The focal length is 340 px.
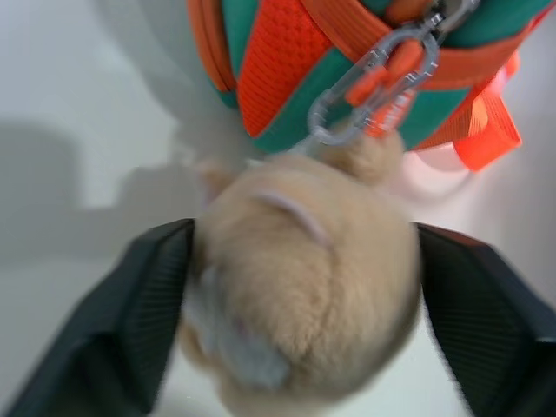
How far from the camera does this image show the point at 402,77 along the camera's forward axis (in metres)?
0.090

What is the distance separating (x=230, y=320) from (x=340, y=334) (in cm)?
2.5

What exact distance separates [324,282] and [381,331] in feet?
0.060

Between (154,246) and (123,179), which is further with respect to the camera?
(123,179)

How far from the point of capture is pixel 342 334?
2.75 inches

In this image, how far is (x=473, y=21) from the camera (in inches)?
3.50

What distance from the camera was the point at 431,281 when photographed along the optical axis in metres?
0.086

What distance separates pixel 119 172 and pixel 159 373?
0.306 feet

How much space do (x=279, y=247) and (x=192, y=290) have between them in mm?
32

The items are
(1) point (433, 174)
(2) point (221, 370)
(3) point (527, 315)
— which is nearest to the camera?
(3) point (527, 315)

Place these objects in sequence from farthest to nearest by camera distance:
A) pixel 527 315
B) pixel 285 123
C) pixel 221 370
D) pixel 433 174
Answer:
pixel 433 174, pixel 285 123, pixel 221 370, pixel 527 315

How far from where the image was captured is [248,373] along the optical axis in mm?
78

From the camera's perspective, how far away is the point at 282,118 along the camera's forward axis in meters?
0.125

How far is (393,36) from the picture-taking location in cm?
8.7

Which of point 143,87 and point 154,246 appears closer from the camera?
point 154,246

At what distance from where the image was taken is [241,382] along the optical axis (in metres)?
0.081

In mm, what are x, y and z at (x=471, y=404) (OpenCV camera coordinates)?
(40, 40, 70)

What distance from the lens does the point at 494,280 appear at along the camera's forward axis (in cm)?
6.6

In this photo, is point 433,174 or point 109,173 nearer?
point 109,173

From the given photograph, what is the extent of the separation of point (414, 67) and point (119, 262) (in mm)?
87

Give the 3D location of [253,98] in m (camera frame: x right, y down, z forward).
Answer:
(-0.009, -0.041, 0.125)

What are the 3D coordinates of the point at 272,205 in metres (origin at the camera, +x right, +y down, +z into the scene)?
(-0.001, -0.001, 0.076)

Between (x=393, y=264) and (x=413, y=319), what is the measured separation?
15 millimetres
